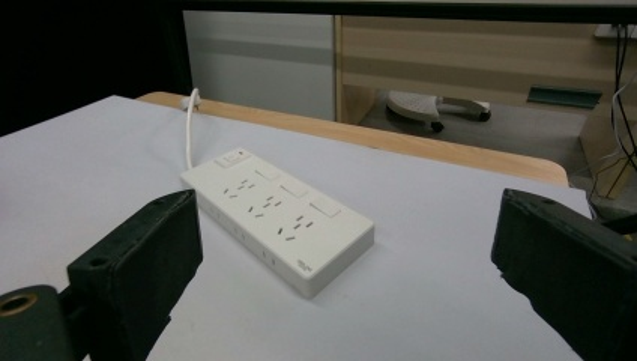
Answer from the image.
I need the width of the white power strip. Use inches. Around 3.4 inches.
